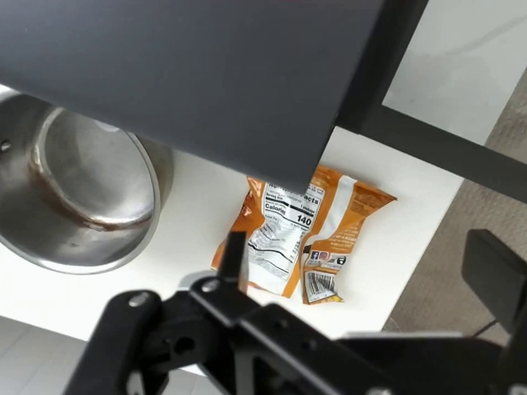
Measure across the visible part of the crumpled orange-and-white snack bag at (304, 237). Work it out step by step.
True size ≈ 12.7 cm
Edge pixels: (285, 296), (328, 168)
Size in pixels = √((328 - 285)² + (296 - 168)²) = 135 px
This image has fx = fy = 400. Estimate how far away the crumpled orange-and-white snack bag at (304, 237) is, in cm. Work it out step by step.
Distance = focal length × true size / size in pixels = 400 × 12.7 / 135 = 37.6 cm
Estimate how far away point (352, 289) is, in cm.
41.9
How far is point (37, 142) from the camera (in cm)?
36.5
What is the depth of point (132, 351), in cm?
8.9
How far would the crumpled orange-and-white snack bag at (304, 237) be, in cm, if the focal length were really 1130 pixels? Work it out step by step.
Distance = focal length × true size / size in pixels = 1130 × 12.7 / 135 = 106.3 cm
